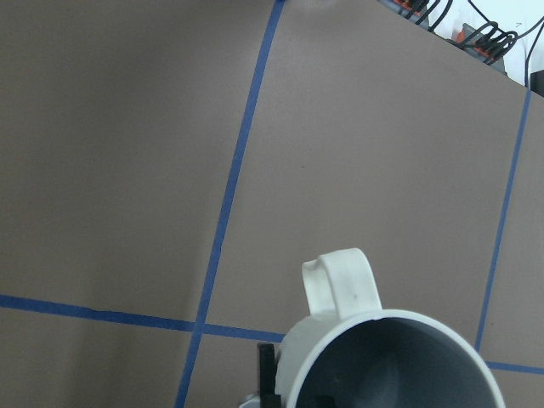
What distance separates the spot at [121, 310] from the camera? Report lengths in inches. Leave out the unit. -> 14.2
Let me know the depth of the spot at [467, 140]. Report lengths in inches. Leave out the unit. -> 20.7
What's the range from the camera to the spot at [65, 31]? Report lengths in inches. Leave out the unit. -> 13.3
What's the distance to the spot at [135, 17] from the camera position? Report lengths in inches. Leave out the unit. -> 14.2
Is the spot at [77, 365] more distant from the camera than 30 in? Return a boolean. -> false
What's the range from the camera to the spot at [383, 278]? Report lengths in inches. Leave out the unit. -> 18.8
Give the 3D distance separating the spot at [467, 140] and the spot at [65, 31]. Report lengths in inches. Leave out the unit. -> 18.9
